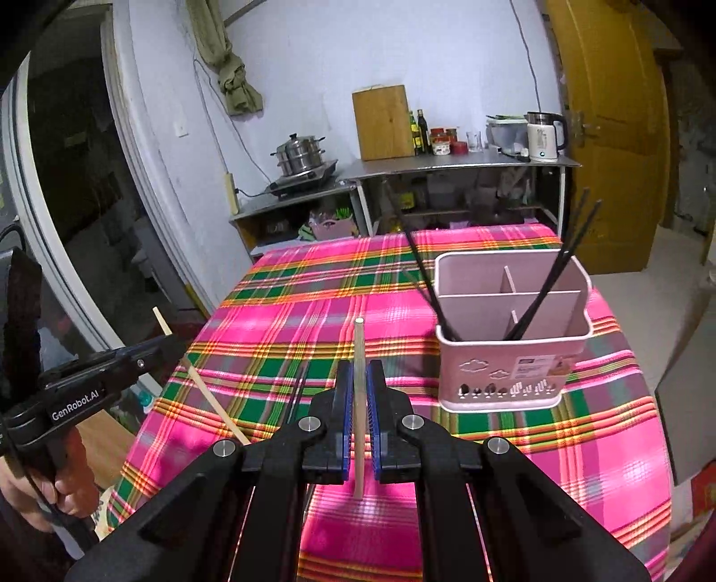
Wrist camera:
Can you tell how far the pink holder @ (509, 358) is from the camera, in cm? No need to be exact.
21 cm

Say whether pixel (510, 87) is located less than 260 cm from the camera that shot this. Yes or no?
yes

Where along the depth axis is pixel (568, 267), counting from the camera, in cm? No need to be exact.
22 cm

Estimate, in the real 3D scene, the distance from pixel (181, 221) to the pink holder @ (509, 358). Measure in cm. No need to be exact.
142 cm

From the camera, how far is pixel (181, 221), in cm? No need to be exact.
112 cm

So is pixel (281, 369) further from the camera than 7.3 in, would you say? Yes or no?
yes

